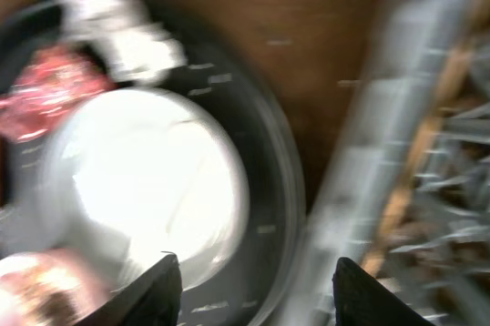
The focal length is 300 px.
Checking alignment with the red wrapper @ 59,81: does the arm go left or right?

I'd say left.

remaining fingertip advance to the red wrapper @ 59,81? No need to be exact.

Estimated 19 centimeters.

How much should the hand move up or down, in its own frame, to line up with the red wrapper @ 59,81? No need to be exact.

Move 3 centimeters up.

